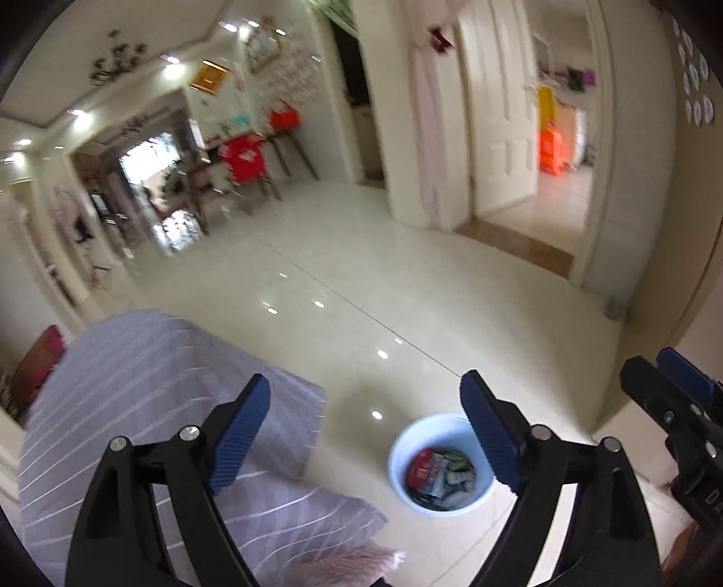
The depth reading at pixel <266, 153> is 10.5 feet.
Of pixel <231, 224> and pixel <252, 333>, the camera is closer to pixel <252, 333>.
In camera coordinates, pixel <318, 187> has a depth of 9.0 feet.
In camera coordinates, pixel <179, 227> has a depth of 9.1 feet.
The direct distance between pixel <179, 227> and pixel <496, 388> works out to 11.7 feet.
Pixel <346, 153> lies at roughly 7.9 feet from the camera.
